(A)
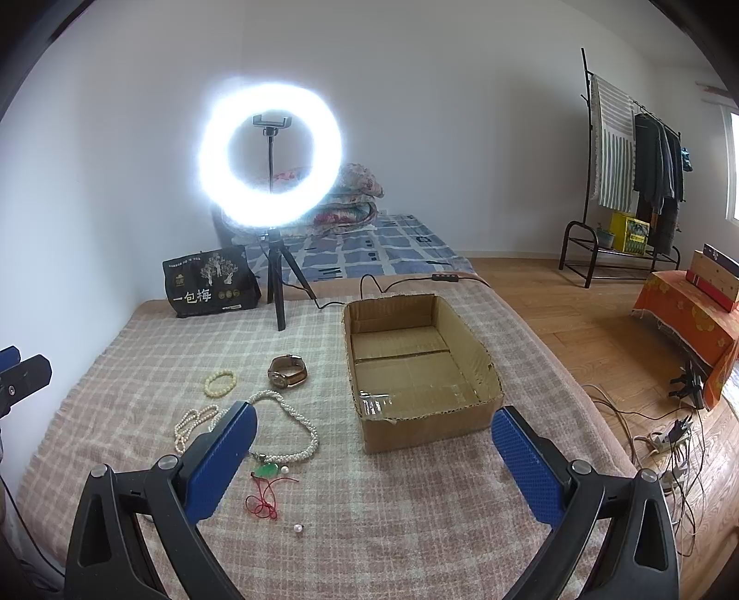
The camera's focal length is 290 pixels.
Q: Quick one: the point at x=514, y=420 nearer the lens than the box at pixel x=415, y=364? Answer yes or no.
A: Yes
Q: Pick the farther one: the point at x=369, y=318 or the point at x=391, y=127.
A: The point at x=391, y=127
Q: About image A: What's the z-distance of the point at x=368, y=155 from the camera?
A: 1487 mm
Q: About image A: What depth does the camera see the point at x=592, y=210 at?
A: 1526 mm
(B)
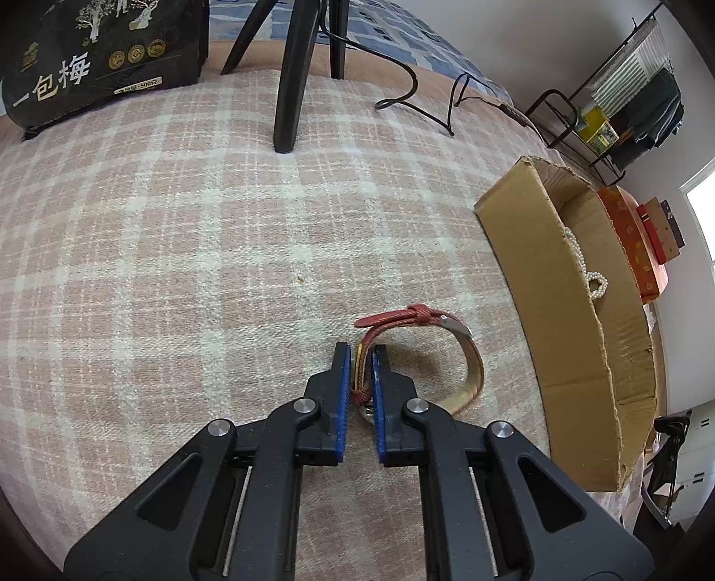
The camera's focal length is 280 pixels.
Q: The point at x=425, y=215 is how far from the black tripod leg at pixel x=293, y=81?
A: 128 mm
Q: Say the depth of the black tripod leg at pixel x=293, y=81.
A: 141 mm
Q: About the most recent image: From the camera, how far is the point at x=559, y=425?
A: 135 mm
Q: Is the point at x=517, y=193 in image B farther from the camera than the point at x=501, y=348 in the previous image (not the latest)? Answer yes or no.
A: No
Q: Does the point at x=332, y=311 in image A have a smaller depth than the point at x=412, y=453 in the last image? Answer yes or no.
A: No
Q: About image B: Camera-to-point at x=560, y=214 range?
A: 248 mm
